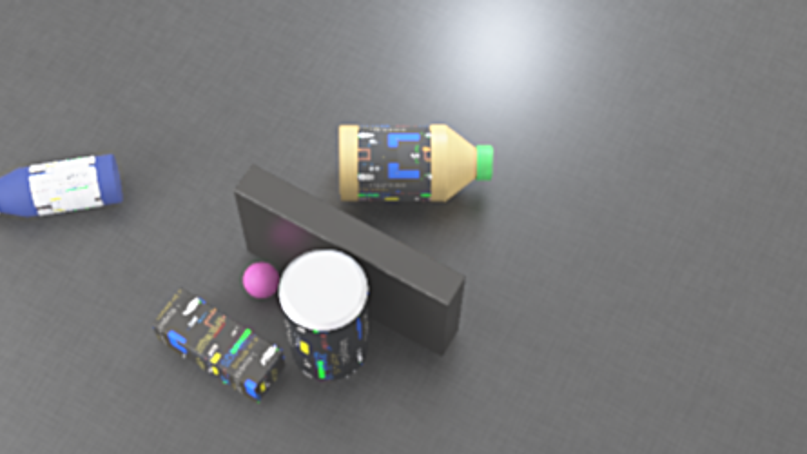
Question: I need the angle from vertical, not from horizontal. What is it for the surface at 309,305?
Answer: 90 degrees.

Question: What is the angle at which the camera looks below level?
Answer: 64 degrees.

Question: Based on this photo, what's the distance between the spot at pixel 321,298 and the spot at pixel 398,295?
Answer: 7.4 cm.

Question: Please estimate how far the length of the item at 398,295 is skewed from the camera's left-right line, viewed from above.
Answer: 30 degrees.

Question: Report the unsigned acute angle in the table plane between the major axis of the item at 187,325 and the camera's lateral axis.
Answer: 33 degrees.

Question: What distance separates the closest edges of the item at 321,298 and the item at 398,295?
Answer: 0.6 cm.

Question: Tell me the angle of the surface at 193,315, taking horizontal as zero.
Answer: 0 degrees.

